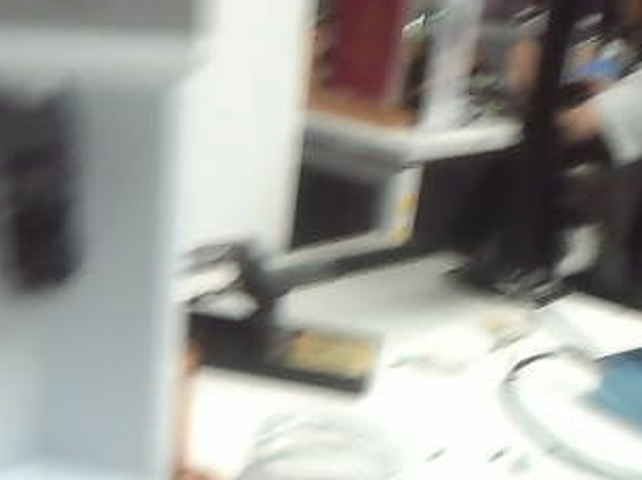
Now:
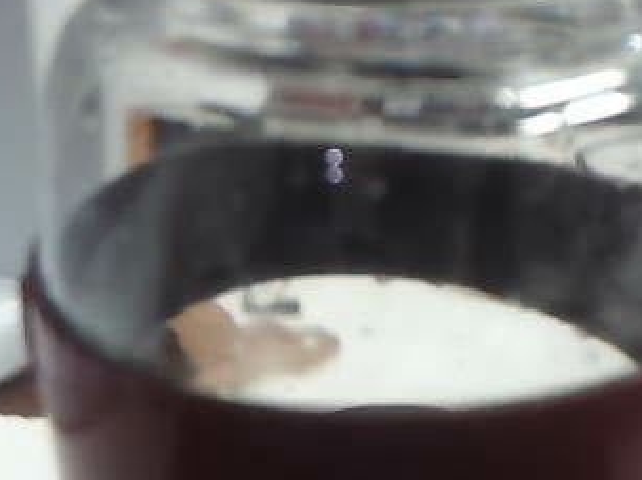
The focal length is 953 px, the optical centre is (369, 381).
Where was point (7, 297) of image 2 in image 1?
out of view
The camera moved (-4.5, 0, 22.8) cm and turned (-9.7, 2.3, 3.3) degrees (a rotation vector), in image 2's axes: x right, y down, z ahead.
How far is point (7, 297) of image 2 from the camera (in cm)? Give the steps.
Match in image 1: out of view, so can't triangulate
Depth ≈ 22.9 cm
